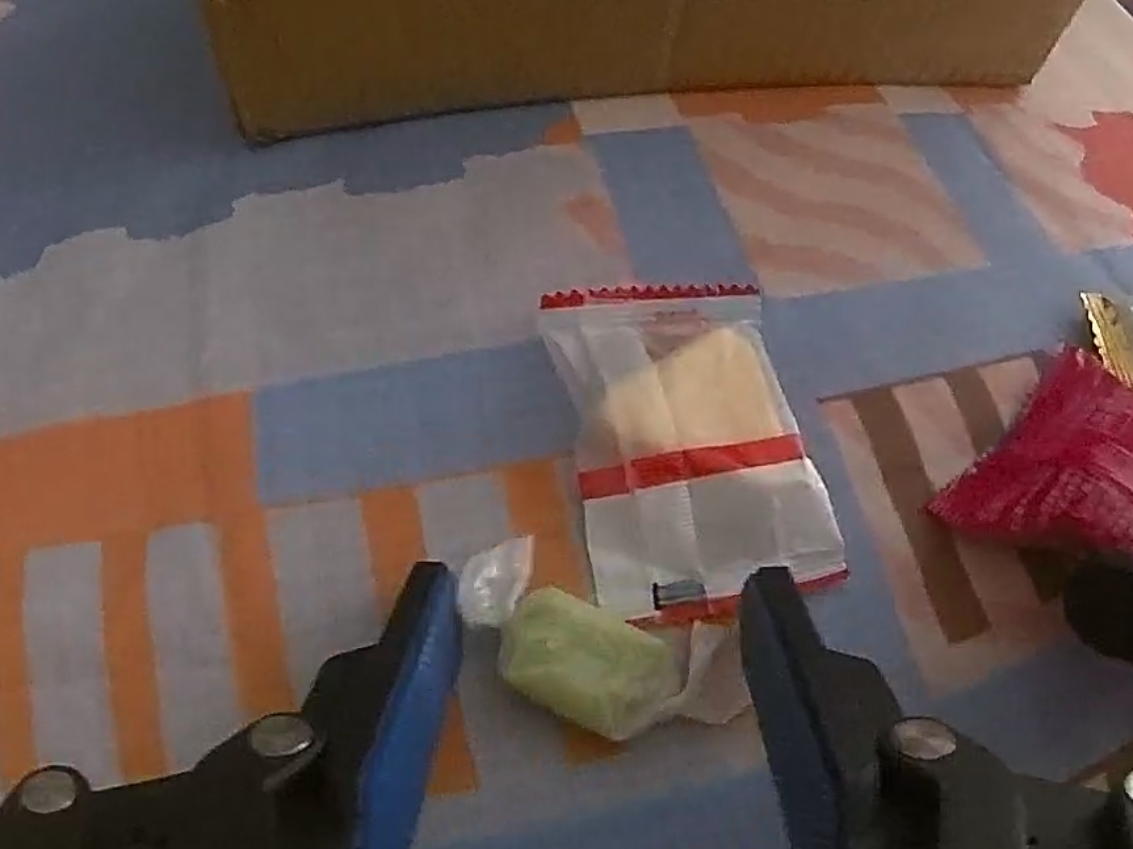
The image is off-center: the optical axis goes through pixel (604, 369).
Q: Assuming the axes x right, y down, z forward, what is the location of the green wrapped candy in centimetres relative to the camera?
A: (-0.1, 4.2, 11.6)
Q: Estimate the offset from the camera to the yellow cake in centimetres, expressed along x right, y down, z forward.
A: (1.5, 0.8, 13.3)
